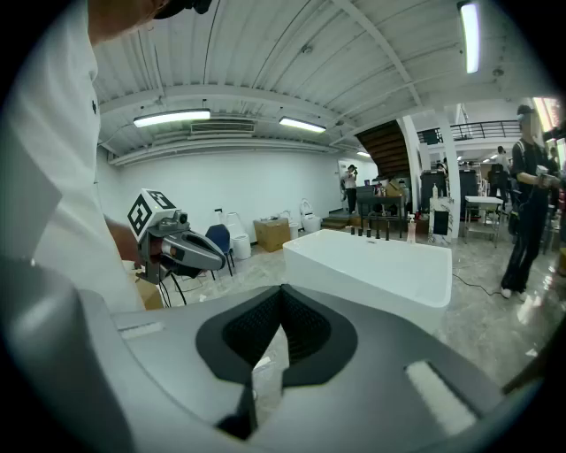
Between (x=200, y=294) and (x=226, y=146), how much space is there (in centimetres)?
314.5

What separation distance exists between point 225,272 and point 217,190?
6.344 feet

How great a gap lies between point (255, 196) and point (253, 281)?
2262 mm

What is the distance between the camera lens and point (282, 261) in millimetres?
2393

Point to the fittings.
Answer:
[376,229]

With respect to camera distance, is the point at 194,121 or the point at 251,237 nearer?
the point at 194,121

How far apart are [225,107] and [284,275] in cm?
308.4

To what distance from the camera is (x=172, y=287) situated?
1756mm

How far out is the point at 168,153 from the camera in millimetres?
2290

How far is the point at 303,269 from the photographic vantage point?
1212mm

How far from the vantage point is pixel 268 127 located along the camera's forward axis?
2.881m

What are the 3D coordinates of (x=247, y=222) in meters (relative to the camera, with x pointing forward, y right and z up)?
(3.413, -0.936, -0.002)

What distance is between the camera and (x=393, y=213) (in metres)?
2.859

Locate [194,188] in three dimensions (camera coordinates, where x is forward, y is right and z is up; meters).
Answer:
(2.745, -2.084, 0.787)

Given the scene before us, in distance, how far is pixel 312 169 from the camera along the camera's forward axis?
4.283 metres

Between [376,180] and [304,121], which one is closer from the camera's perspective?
[304,121]

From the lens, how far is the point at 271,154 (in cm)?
358.2
